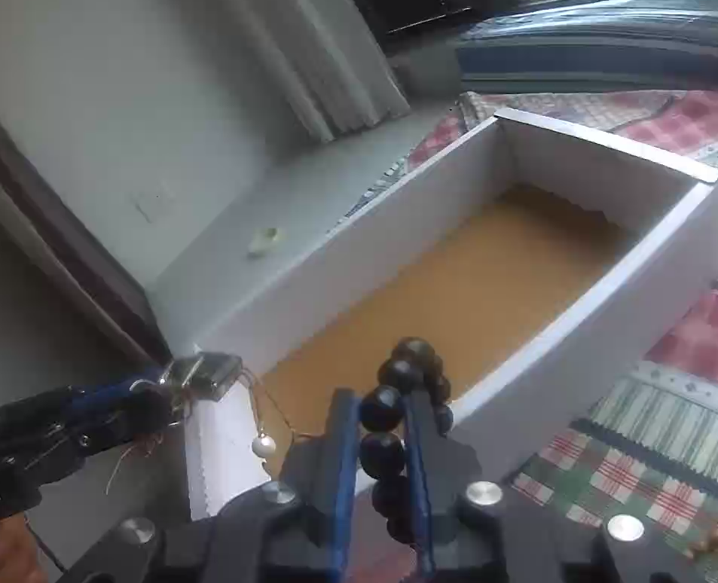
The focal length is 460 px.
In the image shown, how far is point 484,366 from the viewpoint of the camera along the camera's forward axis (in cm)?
39.7

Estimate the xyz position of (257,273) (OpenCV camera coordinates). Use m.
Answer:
(-0.179, -0.030, 0.803)

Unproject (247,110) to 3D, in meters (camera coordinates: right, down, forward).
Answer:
(-0.299, -0.477, 1.139)

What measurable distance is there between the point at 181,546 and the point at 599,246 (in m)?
0.442

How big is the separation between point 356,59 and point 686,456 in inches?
36.87

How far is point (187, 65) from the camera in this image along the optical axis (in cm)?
101.9

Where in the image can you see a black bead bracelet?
[392, 419]

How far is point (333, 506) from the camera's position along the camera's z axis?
0.077 m

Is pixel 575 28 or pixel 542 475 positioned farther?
pixel 575 28

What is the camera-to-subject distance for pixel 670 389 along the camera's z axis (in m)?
0.279

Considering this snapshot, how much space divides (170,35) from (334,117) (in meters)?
0.484

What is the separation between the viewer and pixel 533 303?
0.414 metres

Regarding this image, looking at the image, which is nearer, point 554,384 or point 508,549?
point 508,549

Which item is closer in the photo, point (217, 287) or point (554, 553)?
point (554, 553)

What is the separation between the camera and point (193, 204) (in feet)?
3.755

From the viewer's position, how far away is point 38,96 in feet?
2.800

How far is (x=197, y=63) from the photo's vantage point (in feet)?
3.376

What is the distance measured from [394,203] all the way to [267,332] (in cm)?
20.9
